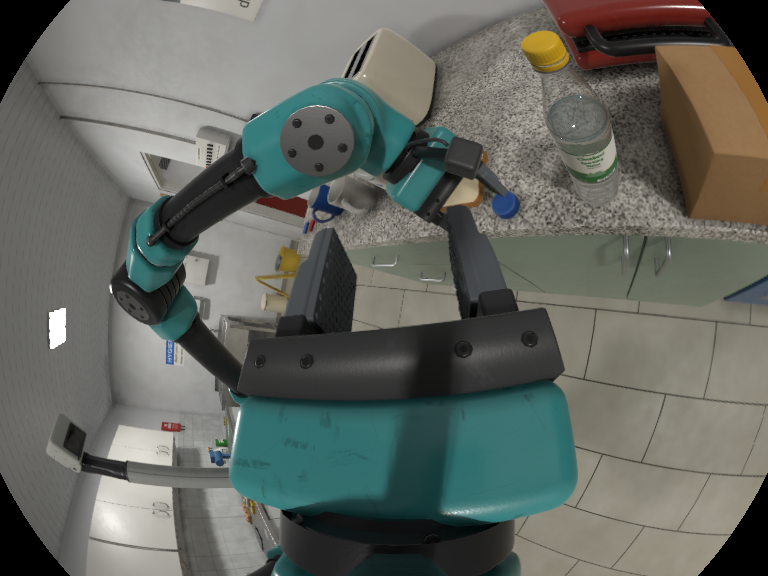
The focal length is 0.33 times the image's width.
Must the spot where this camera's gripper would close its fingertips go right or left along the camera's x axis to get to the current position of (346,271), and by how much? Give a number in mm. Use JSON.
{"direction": "left", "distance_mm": 25}

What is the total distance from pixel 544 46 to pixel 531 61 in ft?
0.060

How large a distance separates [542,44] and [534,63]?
0.017 meters

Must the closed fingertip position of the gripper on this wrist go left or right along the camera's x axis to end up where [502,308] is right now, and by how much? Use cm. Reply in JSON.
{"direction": "right", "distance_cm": 2.9}

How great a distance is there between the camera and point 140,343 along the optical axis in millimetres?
2360

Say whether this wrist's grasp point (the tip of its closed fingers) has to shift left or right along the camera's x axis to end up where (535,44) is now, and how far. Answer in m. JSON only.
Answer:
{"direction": "right", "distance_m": 0.095}

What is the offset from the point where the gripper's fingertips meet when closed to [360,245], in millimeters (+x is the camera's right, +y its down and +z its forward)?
(-65, -84, 502)

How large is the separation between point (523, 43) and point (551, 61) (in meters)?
0.025

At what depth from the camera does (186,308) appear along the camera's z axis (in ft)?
1.137

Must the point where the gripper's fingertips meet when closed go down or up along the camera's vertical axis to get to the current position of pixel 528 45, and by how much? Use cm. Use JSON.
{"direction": "up", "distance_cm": 14.2}

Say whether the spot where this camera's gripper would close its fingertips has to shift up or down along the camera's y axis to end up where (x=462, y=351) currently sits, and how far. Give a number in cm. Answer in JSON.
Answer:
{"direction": "down", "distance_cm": 3.8}

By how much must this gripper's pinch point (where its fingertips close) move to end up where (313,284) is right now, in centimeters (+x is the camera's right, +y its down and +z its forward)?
(-3.4, 2.1, -3.1)

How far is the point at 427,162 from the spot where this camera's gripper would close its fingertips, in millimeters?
149

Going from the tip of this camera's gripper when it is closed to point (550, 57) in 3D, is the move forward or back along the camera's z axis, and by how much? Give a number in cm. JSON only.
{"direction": "back", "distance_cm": 3.7}

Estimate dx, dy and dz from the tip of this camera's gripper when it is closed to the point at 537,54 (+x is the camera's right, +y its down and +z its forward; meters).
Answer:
(0.093, -0.130, -0.034)

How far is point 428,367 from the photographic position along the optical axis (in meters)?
0.060

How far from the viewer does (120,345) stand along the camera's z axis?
2.143 m

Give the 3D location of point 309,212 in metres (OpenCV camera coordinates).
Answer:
(-0.296, -0.300, 0.961)

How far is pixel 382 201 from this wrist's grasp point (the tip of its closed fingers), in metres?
0.483

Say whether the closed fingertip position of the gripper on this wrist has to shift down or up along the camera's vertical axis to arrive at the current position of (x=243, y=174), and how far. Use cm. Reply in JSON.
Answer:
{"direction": "up", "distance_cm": 6.4}
